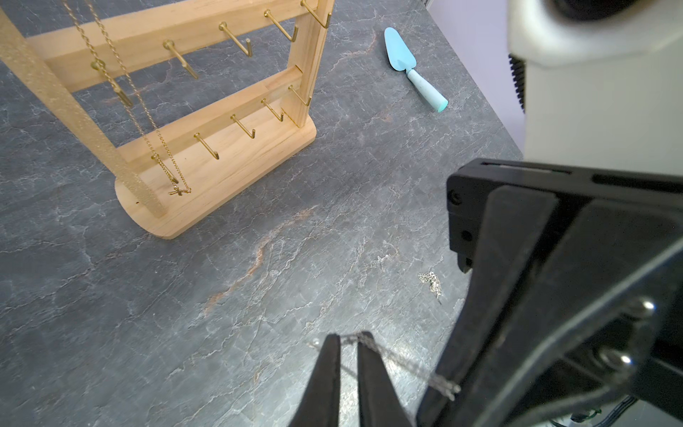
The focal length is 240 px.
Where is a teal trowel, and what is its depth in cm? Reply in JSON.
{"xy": [402, 59], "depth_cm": 50.3}
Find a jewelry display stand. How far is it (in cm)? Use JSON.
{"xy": [243, 154], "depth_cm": 31.7}
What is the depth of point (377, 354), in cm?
8.0
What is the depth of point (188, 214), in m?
0.273
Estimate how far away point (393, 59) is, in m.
0.495
